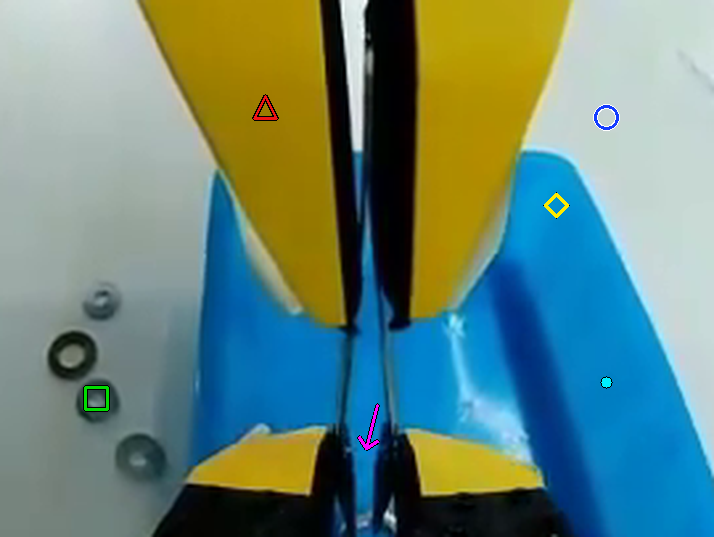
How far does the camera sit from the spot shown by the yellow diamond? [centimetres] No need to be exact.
18 centimeters
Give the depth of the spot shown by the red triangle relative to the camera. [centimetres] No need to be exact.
6 centimeters
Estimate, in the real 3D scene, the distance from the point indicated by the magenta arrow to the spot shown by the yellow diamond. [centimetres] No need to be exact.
10 centimeters
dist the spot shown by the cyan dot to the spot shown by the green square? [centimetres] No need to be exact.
16 centimeters
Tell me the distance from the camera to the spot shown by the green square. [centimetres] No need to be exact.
17 centimeters
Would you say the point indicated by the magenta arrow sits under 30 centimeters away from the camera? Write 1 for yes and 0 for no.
1
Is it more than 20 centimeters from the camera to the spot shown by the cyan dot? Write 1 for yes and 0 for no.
0
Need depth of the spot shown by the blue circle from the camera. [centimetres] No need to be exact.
30 centimeters
